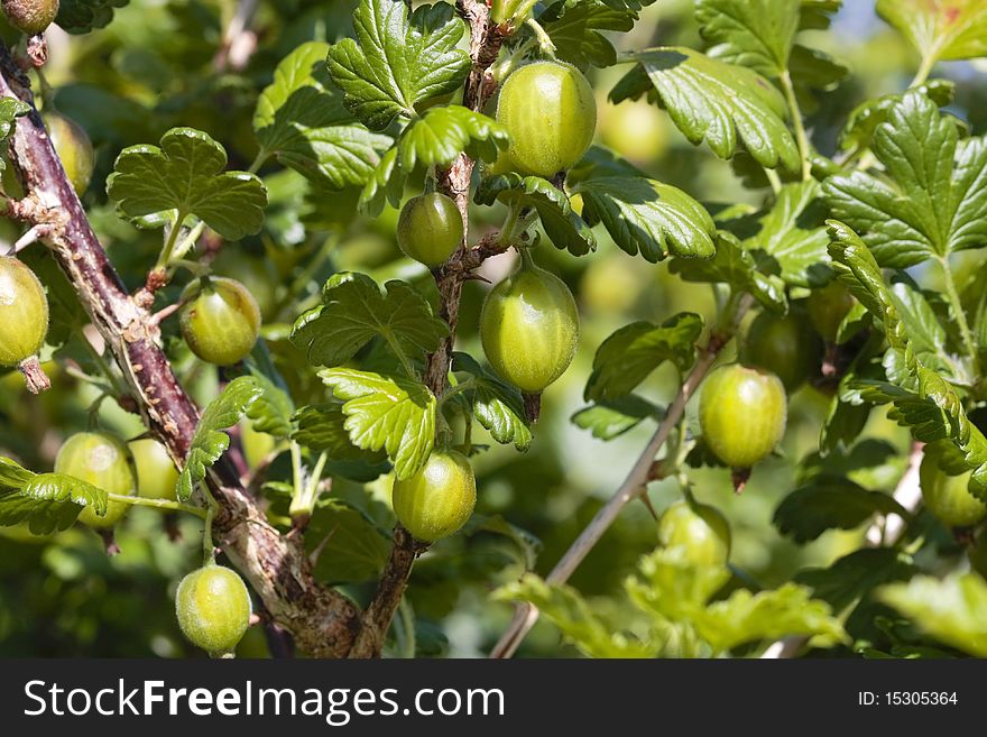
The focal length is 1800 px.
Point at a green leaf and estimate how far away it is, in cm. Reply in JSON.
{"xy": [716, 103], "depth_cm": 30.0}
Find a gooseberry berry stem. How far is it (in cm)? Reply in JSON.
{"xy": [632, 478], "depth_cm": 33.7}
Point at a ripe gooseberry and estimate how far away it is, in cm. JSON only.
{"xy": [529, 326], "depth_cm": 27.0}
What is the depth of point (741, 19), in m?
0.342
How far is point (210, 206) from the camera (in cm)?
29.4
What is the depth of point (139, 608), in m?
0.440
